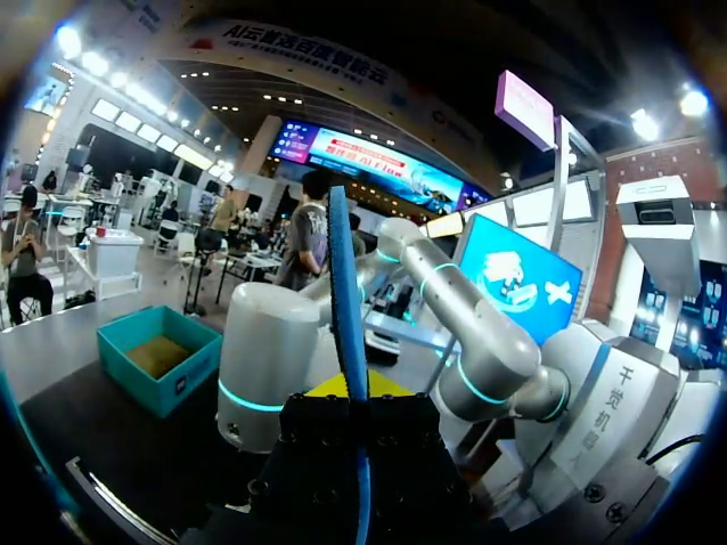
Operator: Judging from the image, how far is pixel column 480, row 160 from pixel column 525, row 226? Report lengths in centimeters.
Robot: about 274.9 centimeters
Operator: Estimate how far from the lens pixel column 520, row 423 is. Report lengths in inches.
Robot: about 16.4 inches
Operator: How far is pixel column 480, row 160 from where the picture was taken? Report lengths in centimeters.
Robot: about 491.5 centimeters
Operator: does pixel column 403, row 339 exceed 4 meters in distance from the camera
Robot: nope
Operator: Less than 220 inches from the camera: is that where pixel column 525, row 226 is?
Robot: yep
